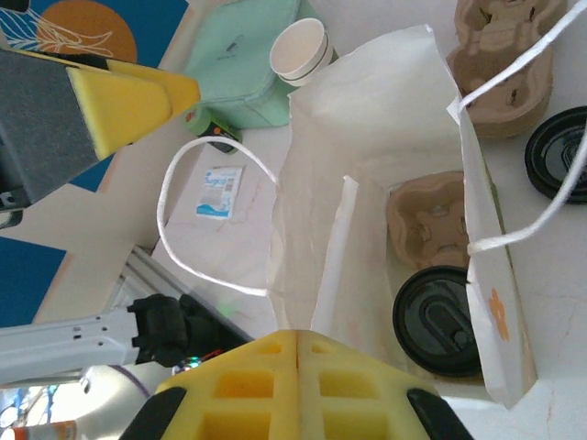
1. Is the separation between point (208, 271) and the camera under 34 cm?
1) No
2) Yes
1
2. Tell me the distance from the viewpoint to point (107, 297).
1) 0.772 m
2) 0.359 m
1
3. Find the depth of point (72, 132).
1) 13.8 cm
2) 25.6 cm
1
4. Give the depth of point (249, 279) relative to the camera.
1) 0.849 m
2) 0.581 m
2
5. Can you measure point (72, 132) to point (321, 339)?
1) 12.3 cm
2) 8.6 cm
1
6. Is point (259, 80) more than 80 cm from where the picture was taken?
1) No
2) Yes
1
